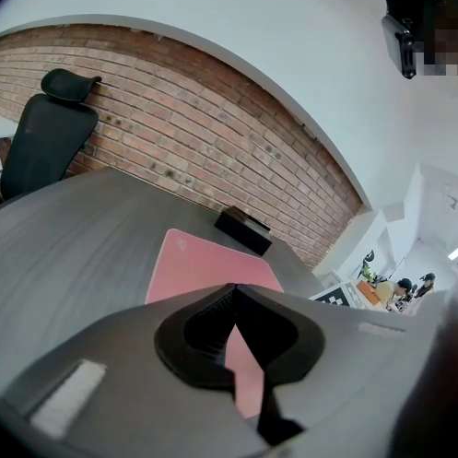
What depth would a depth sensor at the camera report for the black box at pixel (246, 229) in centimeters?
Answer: It's 56.9 cm away.
